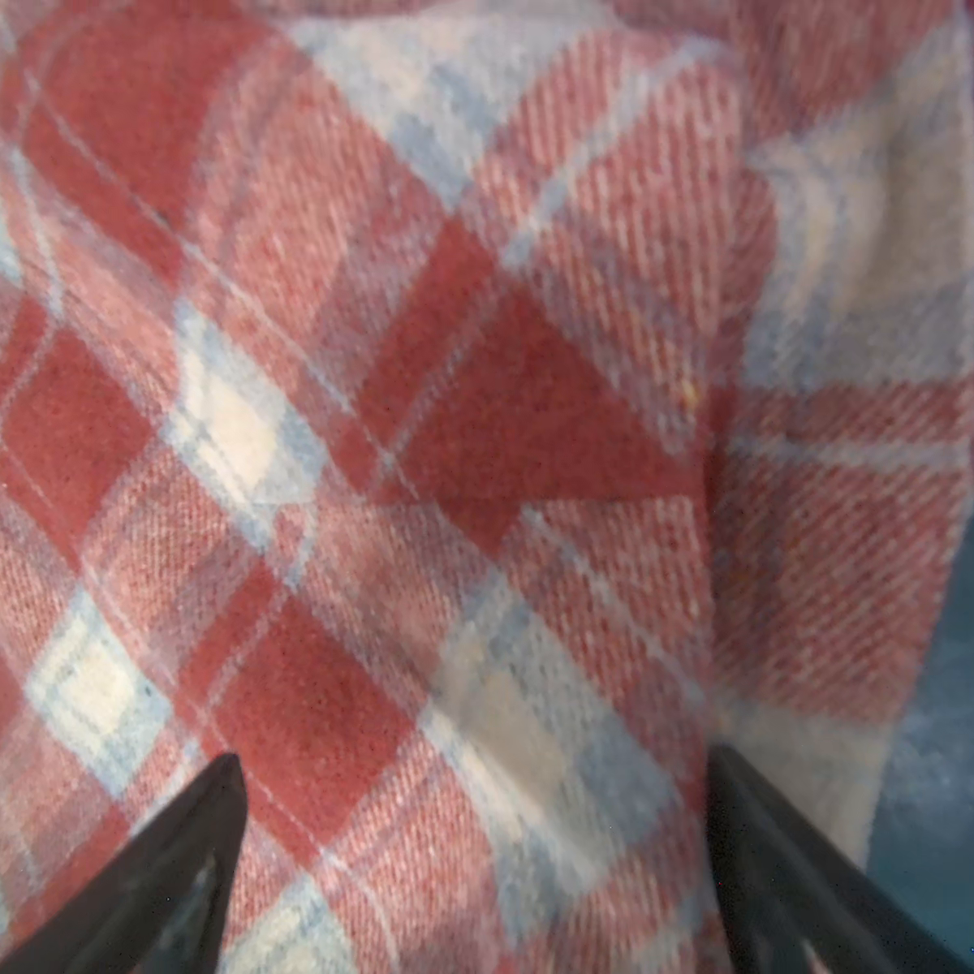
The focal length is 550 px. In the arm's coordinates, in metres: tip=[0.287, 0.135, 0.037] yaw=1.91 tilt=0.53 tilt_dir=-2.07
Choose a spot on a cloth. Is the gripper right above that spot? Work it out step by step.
Cloth: pixel (360, 394)
Going straight down, the gripper lands at: (481, 745)
Gap right in the image ≈ -0.020 m
Gap up in the image ≈ 0.063 m
Image right, in the arm's axes = (cos(yaw), sin(yaw)) = (cos(1.91), sin(1.91)) = (-0.333, 0.943)
Image up, in the arm's axes = (-sin(yaw), cos(yaw)) = (-0.943, -0.333)
Move = gap right × image right + gap up × image up = -0.020 × (-0.333, 0.943) + 0.063 × (-0.943, -0.333) = (-0.053, -0.040) m
Goal = tip + move = (0.287, 0.135) + (-0.053, -0.040) = (0.234, 0.095) m
Distance to move = √((-0.053)² + (-0.040)²) = 0.066 m
Lined up (within 0.02 m)? 0.066 ≥ 0.02, so no
